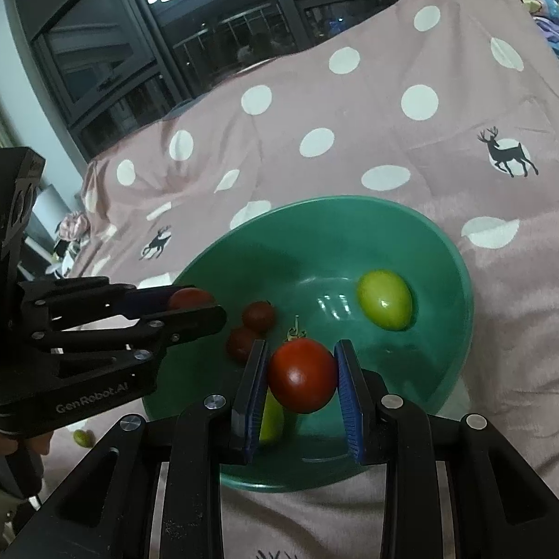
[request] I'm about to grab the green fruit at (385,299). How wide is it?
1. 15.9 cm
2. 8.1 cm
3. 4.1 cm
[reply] 3.
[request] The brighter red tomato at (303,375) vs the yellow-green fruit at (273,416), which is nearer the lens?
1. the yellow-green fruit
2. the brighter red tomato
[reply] 2.
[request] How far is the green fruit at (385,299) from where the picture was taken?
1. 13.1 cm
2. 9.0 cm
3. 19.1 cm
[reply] 3.
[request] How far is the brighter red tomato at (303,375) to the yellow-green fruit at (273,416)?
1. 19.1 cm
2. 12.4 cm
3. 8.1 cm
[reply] 3.
